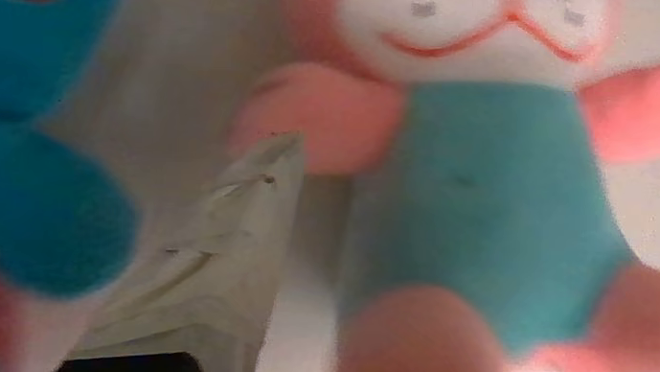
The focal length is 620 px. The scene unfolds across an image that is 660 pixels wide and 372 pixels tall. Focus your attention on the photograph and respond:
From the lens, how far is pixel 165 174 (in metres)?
0.247

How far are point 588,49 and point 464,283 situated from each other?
98 millimetres

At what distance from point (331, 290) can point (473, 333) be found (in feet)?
0.262

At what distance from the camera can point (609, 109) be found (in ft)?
0.720

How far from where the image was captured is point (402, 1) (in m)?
0.205

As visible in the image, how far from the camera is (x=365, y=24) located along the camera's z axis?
21.0cm

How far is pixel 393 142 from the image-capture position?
0.205 meters

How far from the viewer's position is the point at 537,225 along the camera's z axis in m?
0.190

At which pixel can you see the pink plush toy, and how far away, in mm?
[479,148], 195 mm

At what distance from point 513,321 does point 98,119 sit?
0.545ft

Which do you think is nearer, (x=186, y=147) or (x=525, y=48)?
(x=525, y=48)

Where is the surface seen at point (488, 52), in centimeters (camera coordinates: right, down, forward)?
(5.3, -4.5, 20.4)

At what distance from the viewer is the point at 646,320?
0.180 m

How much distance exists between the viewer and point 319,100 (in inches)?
8.11

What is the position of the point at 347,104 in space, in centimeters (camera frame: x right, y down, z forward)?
(0.6, -2.7, 20.7)

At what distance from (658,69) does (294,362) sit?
0.174 metres
